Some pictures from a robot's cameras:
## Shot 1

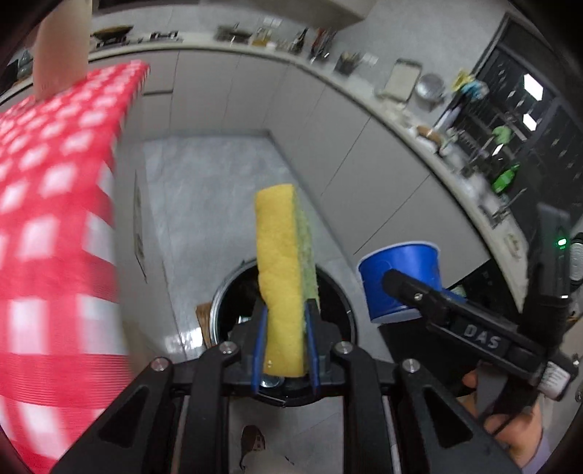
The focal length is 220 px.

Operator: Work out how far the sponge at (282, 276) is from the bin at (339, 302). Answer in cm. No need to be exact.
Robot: 31cm
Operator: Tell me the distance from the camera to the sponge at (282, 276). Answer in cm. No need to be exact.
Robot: 11cm
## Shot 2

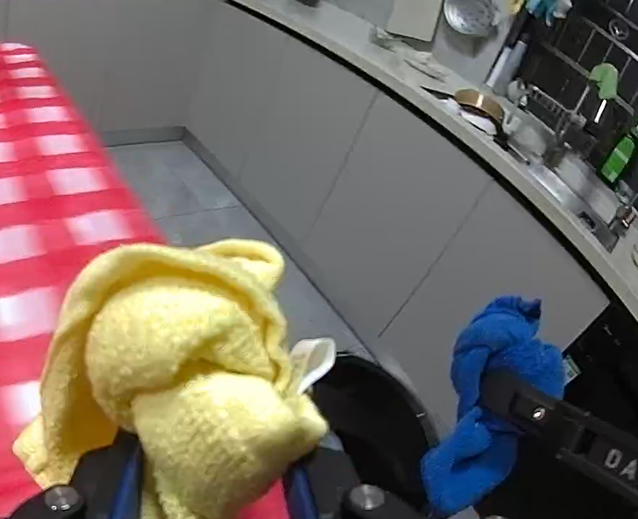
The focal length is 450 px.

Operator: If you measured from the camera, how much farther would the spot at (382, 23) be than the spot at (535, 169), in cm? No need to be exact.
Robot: 40cm
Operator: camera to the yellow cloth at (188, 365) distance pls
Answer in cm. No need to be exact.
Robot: 8cm
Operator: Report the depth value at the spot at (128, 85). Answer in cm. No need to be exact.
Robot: 169cm
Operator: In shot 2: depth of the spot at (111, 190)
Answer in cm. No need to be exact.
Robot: 29cm
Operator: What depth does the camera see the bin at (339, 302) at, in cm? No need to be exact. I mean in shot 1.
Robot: 39cm
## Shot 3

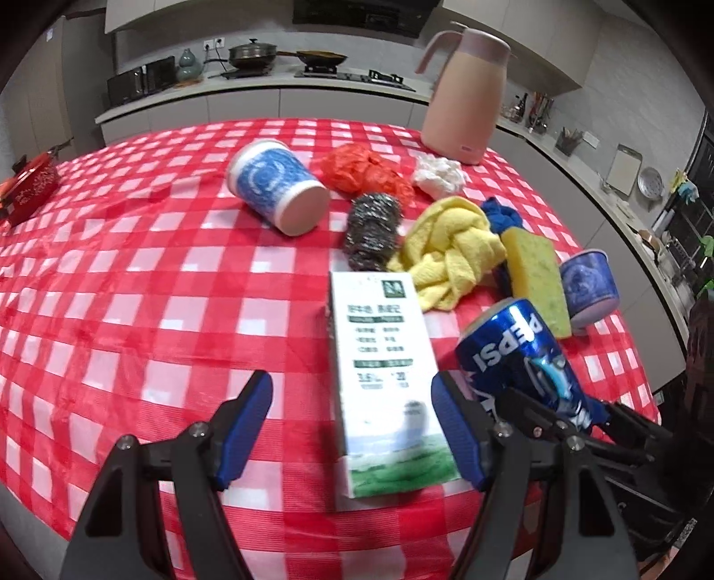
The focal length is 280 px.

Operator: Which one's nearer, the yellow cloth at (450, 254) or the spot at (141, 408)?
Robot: the spot at (141, 408)
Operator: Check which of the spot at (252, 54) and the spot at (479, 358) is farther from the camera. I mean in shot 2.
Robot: the spot at (252, 54)
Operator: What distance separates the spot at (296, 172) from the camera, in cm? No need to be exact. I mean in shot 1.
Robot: 162cm
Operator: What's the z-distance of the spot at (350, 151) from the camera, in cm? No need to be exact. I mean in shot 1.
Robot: 113cm
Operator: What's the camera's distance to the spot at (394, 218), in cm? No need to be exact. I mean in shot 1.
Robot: 100cm
